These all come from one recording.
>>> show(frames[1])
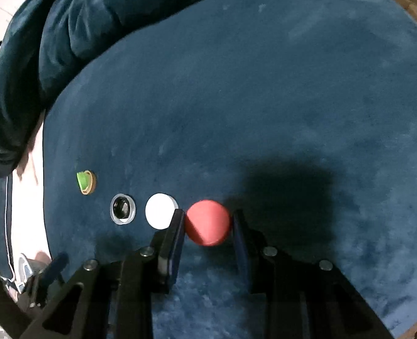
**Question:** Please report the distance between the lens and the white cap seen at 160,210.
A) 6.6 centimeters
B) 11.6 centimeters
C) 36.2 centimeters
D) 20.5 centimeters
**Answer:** D

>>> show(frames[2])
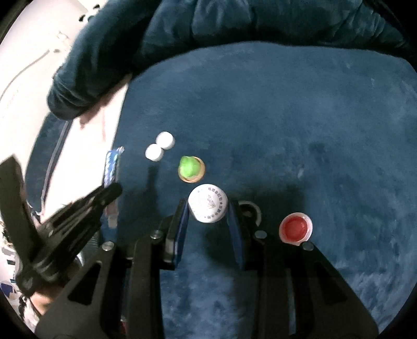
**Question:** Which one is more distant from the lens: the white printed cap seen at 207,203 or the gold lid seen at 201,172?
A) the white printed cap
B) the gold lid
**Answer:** B

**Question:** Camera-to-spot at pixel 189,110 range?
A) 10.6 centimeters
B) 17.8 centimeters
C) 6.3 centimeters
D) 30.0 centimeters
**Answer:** D

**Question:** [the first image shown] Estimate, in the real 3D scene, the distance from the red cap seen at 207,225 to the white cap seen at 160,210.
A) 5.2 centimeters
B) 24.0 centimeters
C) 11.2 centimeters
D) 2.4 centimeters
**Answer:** C

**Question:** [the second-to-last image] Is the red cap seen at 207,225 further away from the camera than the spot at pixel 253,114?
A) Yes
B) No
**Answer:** B

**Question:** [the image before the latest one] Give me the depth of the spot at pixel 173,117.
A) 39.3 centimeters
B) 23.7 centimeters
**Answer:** B

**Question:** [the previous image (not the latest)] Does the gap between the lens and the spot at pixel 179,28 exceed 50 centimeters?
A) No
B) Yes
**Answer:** A

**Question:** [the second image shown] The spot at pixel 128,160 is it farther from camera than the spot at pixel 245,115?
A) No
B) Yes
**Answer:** B

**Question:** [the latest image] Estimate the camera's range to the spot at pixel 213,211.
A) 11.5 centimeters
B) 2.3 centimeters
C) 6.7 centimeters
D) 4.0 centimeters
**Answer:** A

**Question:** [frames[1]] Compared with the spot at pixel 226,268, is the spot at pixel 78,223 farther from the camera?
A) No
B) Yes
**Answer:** B

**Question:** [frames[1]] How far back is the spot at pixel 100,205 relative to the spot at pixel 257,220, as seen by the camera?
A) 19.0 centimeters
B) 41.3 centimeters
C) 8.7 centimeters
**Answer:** C

